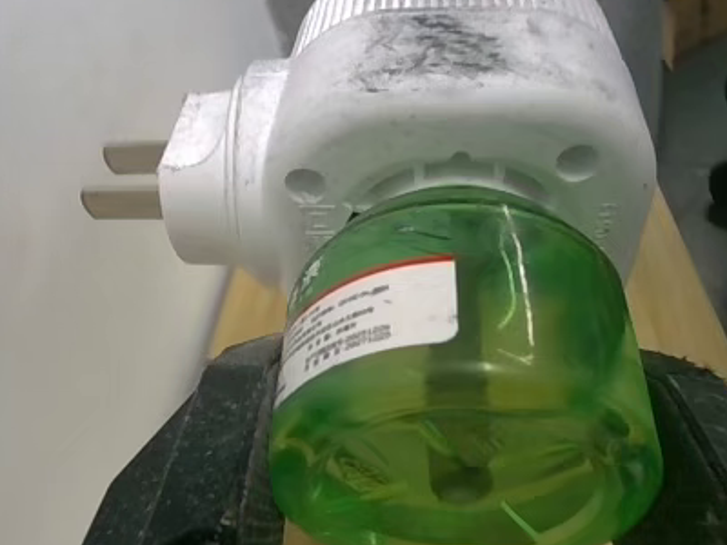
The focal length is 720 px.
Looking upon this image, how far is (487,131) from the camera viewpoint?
0.279 feet

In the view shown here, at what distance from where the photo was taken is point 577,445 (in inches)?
2.68

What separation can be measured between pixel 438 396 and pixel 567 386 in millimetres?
12

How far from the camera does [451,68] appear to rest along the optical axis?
8.5 cm

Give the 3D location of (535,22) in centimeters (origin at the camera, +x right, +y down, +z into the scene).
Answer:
(2.2, -3.1, 9.1)

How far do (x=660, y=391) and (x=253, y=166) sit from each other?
0.059 meters

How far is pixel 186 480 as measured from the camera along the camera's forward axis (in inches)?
2.62

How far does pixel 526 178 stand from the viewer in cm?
9.0

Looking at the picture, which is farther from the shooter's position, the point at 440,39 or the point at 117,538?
the point at 440,39

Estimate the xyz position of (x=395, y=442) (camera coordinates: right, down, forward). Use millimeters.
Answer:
(3, 16, 69)

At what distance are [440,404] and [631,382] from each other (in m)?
0.020

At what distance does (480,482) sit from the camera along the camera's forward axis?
0.241ft

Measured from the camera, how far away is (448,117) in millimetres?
84

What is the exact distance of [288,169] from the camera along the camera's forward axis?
9.0 cm

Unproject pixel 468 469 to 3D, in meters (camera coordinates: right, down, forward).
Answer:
(0.011, 0.020, 0.072)

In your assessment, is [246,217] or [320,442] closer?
[320,442]

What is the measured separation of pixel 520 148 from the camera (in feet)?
0.284

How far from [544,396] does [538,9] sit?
0.054 m

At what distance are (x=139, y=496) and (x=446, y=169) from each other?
0.051 meters

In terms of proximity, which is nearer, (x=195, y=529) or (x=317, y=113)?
(x=195, y=529)
